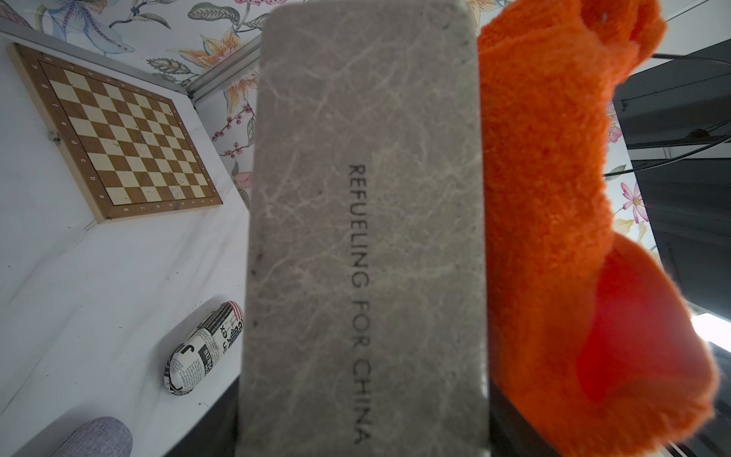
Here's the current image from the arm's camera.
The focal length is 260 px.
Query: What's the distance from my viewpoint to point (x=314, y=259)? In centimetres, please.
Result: ~7.1 cm
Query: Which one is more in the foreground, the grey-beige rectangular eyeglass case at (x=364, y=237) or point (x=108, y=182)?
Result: The grey-beige rectangular eyeglass case at (x=364, y=237)
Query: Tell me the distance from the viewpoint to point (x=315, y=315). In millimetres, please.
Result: ~70 mm
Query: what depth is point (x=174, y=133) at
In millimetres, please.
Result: ~529 mm
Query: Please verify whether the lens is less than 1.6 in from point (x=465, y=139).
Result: No
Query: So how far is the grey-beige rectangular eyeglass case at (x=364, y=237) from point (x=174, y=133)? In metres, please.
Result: ~0.624 m
